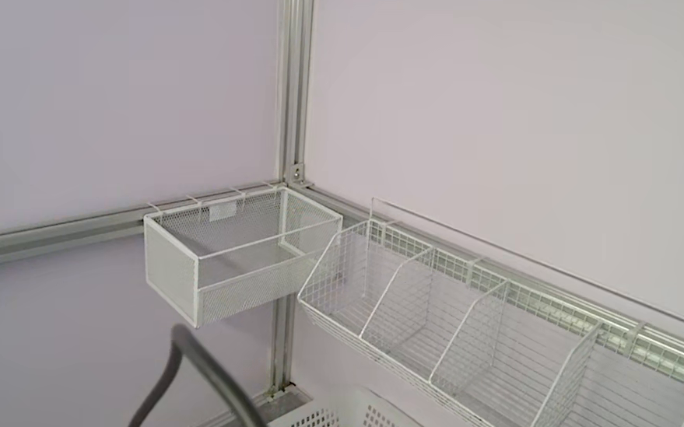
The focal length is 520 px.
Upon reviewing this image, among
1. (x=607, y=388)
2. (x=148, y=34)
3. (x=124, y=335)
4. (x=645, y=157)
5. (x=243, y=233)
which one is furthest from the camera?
(x=243, y=233)

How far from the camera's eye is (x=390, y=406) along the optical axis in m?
0.83

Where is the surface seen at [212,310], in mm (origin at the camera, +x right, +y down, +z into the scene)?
(-174, 124, 684)

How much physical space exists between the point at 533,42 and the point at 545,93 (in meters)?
0.05

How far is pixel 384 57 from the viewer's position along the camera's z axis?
0.77 metres

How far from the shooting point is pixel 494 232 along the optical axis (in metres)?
0.69

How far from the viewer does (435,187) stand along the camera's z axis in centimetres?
73.7

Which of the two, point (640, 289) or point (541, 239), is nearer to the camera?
point (640, 289)

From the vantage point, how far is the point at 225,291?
2.266ft

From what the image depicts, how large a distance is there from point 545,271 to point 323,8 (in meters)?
0.49

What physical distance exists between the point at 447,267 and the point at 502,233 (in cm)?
9.1

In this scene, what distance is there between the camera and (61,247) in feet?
2.15

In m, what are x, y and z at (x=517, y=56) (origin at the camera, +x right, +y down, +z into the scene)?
(0.197, -0.161, 0.634)

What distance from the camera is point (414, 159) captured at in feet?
2.47

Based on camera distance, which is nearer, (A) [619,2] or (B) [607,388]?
(A) [619,2]

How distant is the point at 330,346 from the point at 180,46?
0.53 m

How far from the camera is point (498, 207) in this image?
67.6cm

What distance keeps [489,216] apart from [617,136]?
168mm

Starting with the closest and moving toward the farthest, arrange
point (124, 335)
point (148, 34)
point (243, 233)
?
1. point (148, 34)
2. point (124, 335)
3. point (243, 233)

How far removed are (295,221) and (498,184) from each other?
0.36 m

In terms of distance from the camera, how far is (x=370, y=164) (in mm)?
813

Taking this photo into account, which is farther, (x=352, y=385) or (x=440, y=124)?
(x=352, y=385)

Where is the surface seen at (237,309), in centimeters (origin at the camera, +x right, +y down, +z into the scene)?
(-14.7, 12.8, 71.8)
